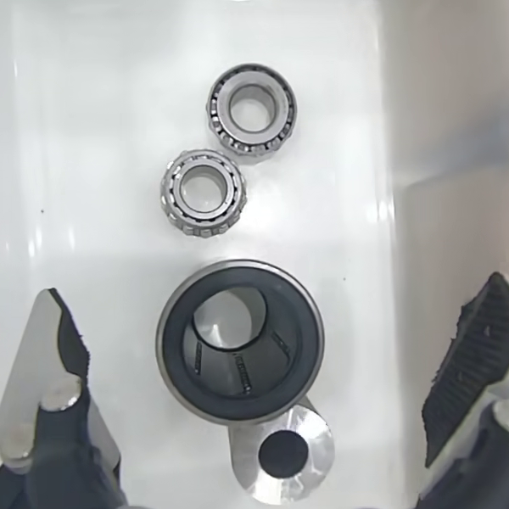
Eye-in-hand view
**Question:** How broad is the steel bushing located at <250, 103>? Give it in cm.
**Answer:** 3.8

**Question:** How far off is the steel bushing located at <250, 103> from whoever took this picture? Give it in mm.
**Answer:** 177

